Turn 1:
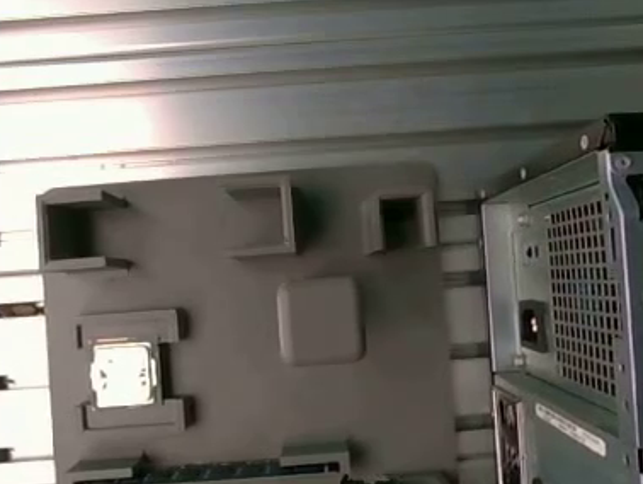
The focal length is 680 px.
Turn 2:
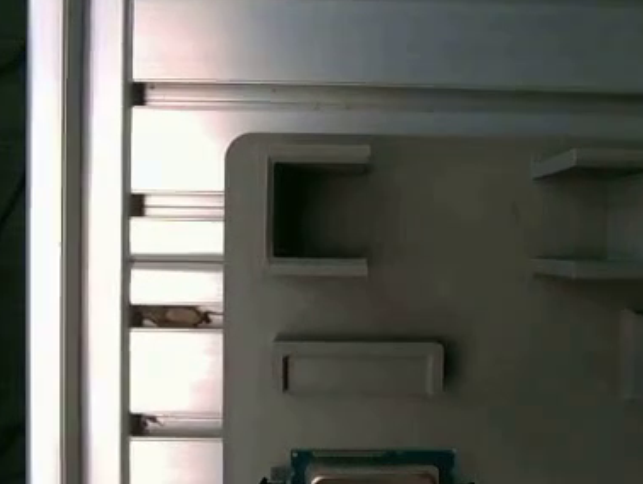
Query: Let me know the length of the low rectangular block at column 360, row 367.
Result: approximately 5.6 cm
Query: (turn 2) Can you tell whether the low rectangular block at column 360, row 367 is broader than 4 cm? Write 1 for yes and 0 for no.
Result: 0
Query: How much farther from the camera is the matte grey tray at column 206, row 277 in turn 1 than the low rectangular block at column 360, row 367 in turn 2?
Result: 13.8 cm
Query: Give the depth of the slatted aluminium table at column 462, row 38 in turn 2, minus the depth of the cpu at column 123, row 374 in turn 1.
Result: -11.0 cm
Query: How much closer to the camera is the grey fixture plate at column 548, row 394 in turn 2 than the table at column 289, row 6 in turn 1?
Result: 14.1 cm
